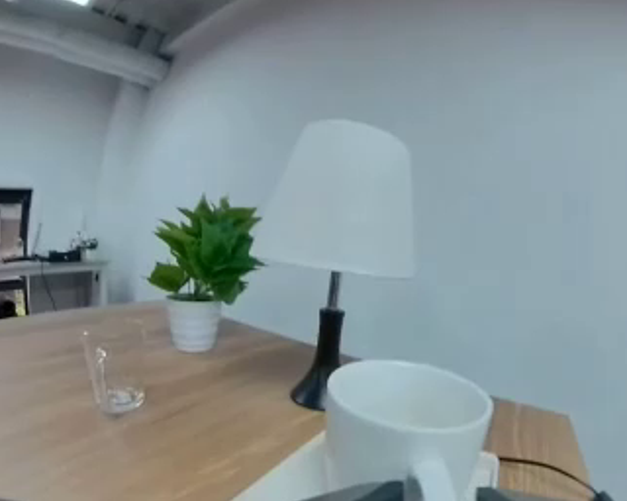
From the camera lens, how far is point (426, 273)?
0.972 meters

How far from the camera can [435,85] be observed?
40.90 inches

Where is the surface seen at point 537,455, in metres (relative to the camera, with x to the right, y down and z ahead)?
(0.268, 0.253, 0.235)

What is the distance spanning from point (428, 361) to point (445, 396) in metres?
0.918

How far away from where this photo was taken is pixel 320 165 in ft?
1.121

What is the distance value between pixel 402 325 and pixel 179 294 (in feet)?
2.364

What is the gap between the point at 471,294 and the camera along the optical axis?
0.860 metres

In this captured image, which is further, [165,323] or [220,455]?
[165,323]

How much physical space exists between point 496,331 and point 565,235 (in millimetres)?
382

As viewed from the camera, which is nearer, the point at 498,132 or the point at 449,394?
the point at 449,394

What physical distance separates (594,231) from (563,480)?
79.3 centimetres

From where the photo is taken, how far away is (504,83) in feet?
2.878

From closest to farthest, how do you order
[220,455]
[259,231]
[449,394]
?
[449,394]
[220,455]
[259,231]

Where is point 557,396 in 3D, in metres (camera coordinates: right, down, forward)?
(0.739, 0.430, 0.622)

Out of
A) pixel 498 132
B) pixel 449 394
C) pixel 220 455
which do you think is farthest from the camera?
pixel 498 132

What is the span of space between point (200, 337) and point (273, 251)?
0.341 metres

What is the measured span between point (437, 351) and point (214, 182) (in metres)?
1.560

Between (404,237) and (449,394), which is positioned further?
(404,237)

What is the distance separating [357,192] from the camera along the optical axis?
0.320 m

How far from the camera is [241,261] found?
58.1 centimetres

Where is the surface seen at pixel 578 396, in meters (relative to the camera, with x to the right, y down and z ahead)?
(0.795, 0.418, 0.576)

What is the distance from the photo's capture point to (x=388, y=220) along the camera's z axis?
31.9cm

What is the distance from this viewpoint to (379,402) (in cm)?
13.5
